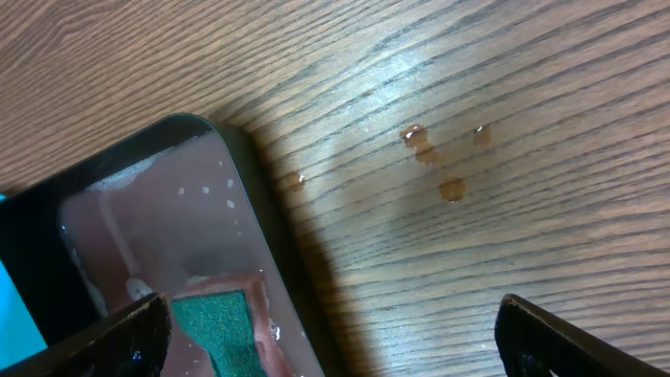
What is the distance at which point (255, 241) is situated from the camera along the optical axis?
0.215 metres

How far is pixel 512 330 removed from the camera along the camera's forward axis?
87 millimetres

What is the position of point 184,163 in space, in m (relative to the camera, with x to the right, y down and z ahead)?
(-0.093, -0.015, 0.214)

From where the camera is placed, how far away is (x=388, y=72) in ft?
0.582

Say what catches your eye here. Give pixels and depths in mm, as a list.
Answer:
- green sponge (215, 325): 203 mm

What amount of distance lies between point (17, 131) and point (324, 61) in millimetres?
234

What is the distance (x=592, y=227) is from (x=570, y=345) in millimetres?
135

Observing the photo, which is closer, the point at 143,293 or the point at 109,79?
the point at 109,79

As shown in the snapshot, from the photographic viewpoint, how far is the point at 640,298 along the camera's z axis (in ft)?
0.565

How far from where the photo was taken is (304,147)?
19.7 cm

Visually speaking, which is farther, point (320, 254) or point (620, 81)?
point (320, 254)

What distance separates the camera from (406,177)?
7.36 inches

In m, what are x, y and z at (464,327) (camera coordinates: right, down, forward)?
(0.077, 0.082, 0.198)

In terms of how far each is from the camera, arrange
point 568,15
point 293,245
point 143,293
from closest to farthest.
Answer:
point 568,15, point 293,245, point 143,293

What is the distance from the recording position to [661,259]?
0.545ft

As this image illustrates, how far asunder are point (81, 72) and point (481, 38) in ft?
0.802

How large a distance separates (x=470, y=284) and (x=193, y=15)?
222mm

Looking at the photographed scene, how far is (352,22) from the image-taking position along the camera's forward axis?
0.176m
